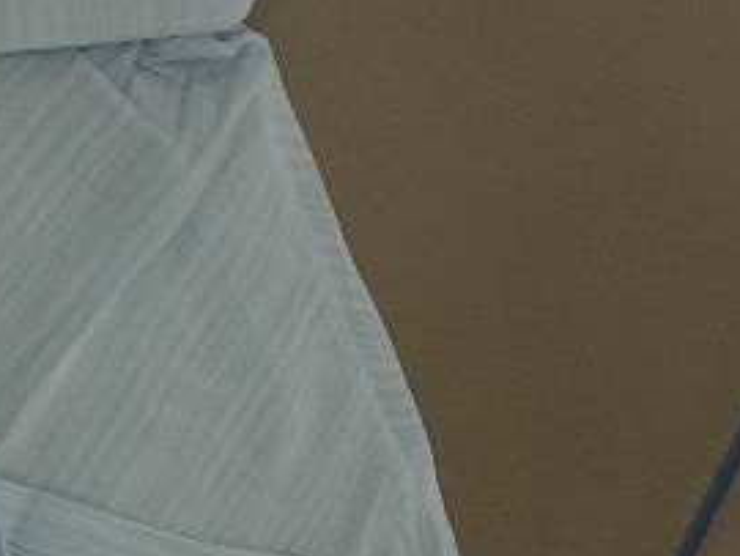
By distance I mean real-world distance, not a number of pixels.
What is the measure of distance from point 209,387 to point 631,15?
207mm

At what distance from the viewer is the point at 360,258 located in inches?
15.11

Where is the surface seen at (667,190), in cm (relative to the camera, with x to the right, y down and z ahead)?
(10.4, -3.1, 47.5)

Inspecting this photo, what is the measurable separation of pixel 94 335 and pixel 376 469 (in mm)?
108

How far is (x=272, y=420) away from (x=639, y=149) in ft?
0.584

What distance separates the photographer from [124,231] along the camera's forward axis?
1.074 ft

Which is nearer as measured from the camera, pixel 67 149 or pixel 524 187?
pixel 67 149

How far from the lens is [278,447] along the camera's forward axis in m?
0.365

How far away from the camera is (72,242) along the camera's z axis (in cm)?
31.9

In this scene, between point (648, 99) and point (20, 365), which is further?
point (648, 99)

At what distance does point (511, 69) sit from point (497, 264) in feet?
0.203

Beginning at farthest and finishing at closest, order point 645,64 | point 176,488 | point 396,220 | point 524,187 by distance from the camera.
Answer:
1. point 645,64
2. point 524,187
3. point 396,220
4. point 176,488

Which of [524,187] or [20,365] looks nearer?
[20,365]

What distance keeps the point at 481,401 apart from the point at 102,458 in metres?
0.141

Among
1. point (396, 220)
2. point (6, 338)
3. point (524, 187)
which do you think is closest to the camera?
point (6, 338)

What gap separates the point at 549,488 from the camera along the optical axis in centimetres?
44.5

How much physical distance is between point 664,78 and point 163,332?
0.221 metres

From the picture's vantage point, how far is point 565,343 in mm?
446

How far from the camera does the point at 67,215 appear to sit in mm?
317

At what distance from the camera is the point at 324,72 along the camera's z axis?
14.61 inches

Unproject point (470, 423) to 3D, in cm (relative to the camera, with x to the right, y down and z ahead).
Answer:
(3.2, 4.7, 41.8)

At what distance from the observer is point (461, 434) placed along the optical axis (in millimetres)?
416

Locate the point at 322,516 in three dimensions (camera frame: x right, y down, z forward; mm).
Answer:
(-14, 71, 377)
